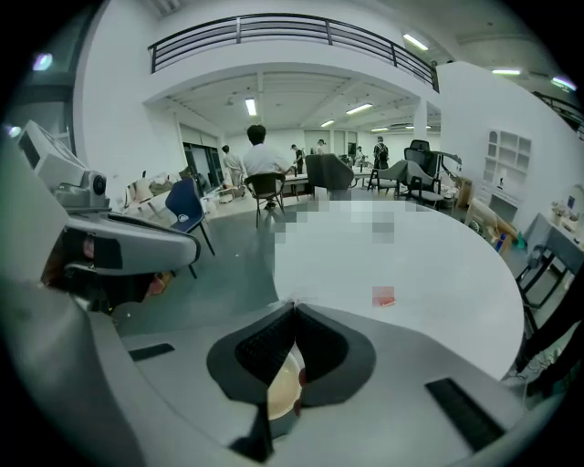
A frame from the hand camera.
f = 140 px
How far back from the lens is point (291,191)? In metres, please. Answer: ~2.664 m
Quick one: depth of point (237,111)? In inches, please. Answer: ~130.1 in
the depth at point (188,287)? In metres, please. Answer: ~0.990 m
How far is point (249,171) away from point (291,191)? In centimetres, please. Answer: ~128.7 cm
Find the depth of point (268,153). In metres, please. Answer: ~1.405 m
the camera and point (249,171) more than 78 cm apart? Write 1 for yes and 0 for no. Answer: 1
